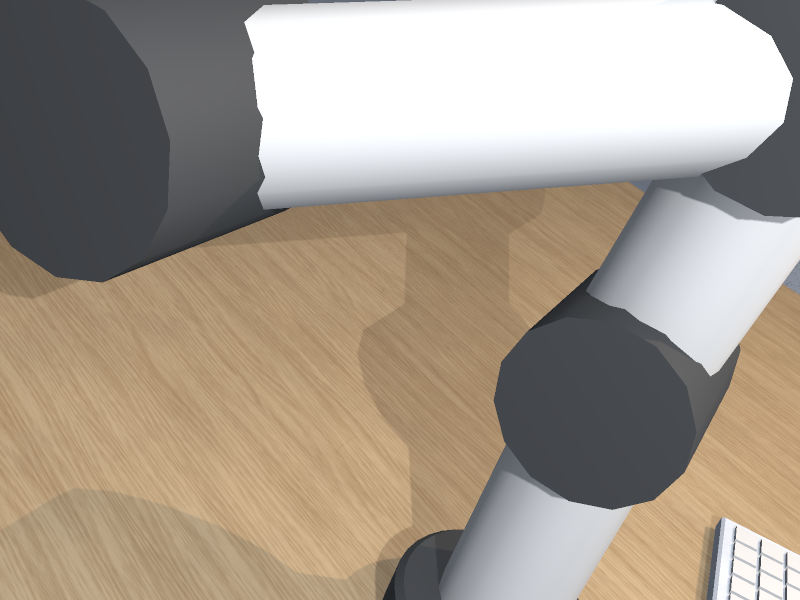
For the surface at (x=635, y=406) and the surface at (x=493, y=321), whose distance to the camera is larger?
the surface at (x=493, y=321)
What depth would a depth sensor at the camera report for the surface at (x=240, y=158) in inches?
around 11.5 in
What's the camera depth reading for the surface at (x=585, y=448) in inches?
around 16.3 in
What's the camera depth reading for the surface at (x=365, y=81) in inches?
around 11.8 in
